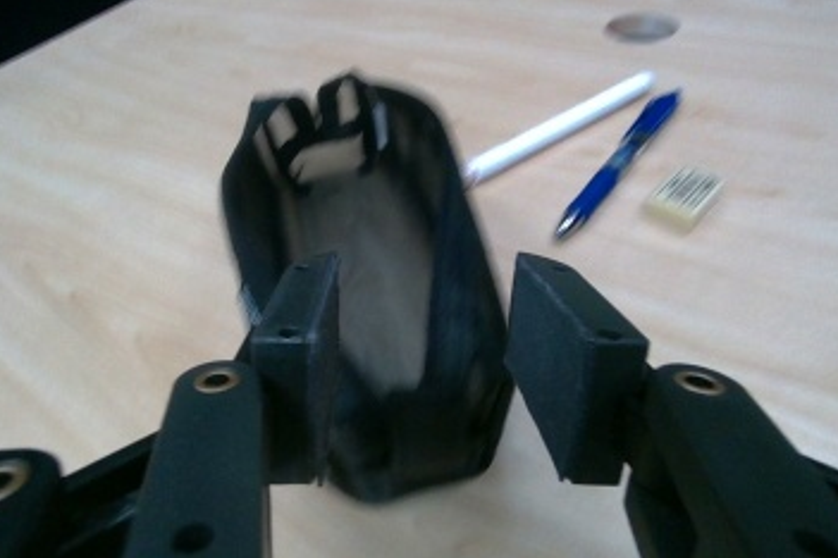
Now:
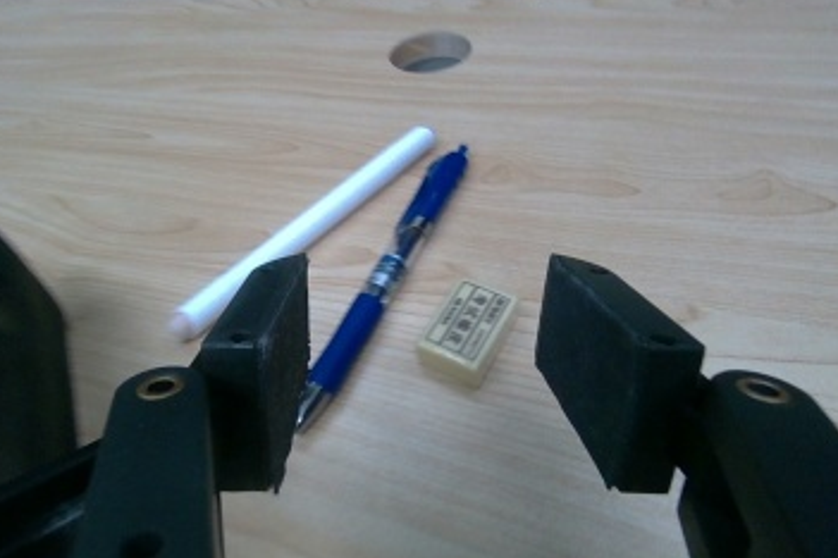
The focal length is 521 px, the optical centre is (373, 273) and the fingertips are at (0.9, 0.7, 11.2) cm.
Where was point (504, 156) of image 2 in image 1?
[707, 103]
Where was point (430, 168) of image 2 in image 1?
[649, 103]
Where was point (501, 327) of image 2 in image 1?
[708, 199]
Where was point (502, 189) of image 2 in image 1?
[705, 124]
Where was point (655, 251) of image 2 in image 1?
[835, 173]
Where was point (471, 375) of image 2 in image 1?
[685, 222]
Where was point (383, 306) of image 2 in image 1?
[618, 179]
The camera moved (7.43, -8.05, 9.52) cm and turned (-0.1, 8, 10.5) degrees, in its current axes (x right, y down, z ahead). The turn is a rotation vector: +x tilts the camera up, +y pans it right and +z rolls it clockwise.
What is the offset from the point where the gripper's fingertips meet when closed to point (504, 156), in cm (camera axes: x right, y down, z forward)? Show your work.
Same point in image 1: (707, 103)
Lens distortion: small
With the camera's turn undone = (707, 103) rotated by (0.1, -8, -10.5) degrees = (580, 66)
Disparity in y = 66 - 156 = -90 px
Pixels from centre = 66 - 273 = -207 px
Depth = (focal length * move down - pixels from centre * move ahead) / disparity = (521 * (-8.05) - (-207) * 9.52) / (-90) = (-4194.05 - (-1970.64)) / (-90) = -2223.41 / (-90) = 24.7 cm
Right of the camera = (x - centre x) * depth / focal length = (504 - 373) * 24.7 / 521 = 6.2 cm
Down from the camera = (y - centre y) * depth / focal length = (156 - 273) * 24.7 / 521 = -5.5 cm
From the fingertips = (right, down, depth) - fingertips = (6.2, -5.5, 24.7) - (0.9, 0.7, 11.2) = (5.3, -6.2, 13.5) cm
Would the fingertips close on that exact spot? no
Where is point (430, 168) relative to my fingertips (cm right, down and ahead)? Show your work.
Same point in image 1: (649, 103)
Lens distortion: small
With the camera's turn undone = (649, 103) rotated by (0.1, -8, -10.5) degrees = (529, 73)
Disparity in x = 529 - 430 = 99 px
Pixels from centre = 529 - 373 = 156 px
Depth = (focal length * move right - pixels from centre * move ahead) / disparity = (521 * 7.43 - 156 * 9.52) / 99 = (3871.03 - 1485.12) / 99 = 2385.91 / 99 = 24.1 cm
Right of the camera = (x - centre x) * depth / focal length = (430 - 373) * 24.1 / 521 = 2.6 cm
Down from the camera = (y - centre y) * depth / focal length = (168 - 273) * 24.1 / 521 = -4.9 cm
From the fingertips = (right, down, depth) - fingertips = (2.6, -4.9, 24.1) - (0.9, 0.7, 11.2) = (1.7, -5.6, 12.9) cm
Would the fingertips close on that exact spot? no
